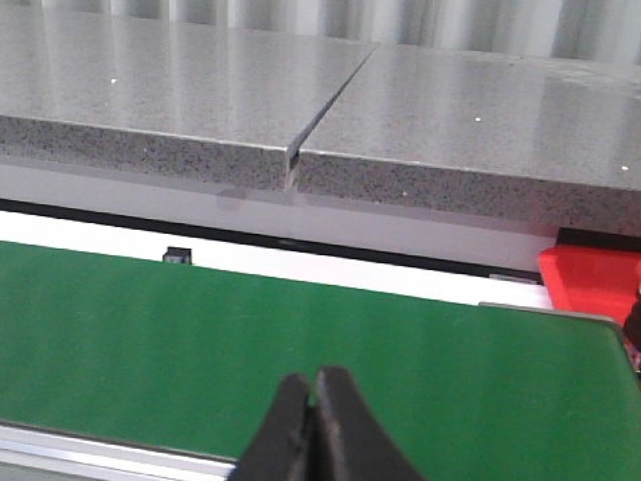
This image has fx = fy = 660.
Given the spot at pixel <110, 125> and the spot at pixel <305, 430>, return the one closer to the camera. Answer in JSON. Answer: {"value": "spot at pixel <305, 430>"}
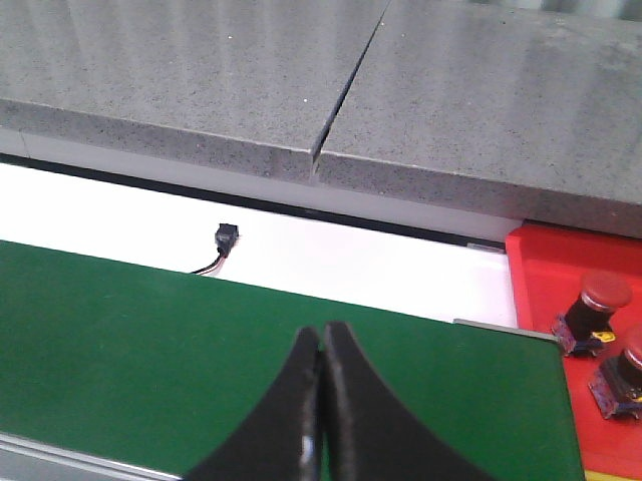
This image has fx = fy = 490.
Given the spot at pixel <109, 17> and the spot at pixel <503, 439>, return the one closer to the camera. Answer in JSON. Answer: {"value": "spot at pixel <503, 439>"}
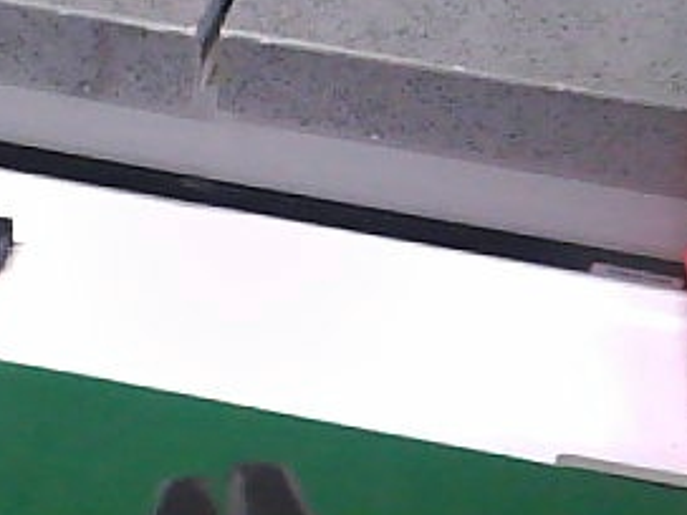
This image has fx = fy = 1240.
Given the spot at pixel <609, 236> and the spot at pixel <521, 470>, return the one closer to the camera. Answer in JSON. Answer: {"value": "spot at pixel <521, 470>"}
